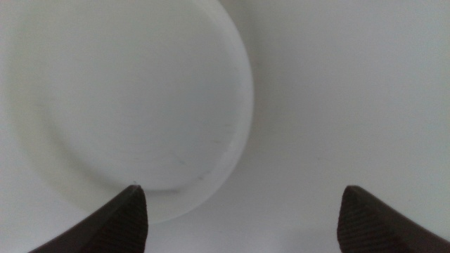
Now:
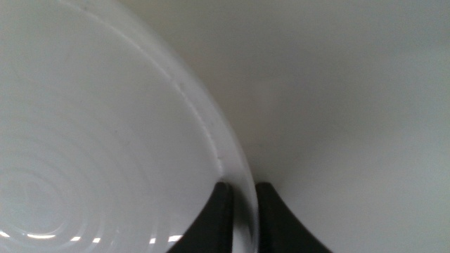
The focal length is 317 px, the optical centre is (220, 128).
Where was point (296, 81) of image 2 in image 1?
[284, 36]
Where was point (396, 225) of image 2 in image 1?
[335, 118]
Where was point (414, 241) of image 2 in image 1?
[346, 128]
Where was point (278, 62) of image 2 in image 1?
[275, 26]
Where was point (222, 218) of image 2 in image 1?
on the gripper
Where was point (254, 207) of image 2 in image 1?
on the gripper
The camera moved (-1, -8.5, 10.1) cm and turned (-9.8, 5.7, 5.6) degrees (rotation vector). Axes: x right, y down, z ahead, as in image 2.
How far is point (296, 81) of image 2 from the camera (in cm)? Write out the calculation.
Same point in image 1: (284, 36)
Lens distortion: small
Without the rotation = (284, 36) rotated by (9.8, -5.7, -5.6) degrees = (242, -29)
Shift in y = -29 − 81 = -110 px
Pixels from centre = -29 − 128 = -157 px
Depth = (focal length × move down − pixels from centre × move ahead) ÷ shift = (317 × (-8.5) − (-157) × 10.1) ÷ (-110) = (-2694.5 − (-1585.7)) ÷ (-110) = -1108.8 ÷ (-110) = 10.1 cm
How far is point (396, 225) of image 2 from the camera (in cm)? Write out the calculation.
Same point in image 1: (335, 118)
Lens distortion: small
Without the rotation = (335, 118) rotated by (9.8, -5.7, -5.6) degrees = (298, 54)
Shift in y = 54 − 225 = -171 px
Pixels from centre = 54 − 128 = -74 px
Depth = (focal length × move down − pixels from centre × move ahead) ÷ shift = (317 × (-8.5) − (-74) × 10.1) ÷ (-171) = (-2694.5 − (-747.4)) ÷ (-171) = -1947.1 ÷ (-171) = 11.4 cm
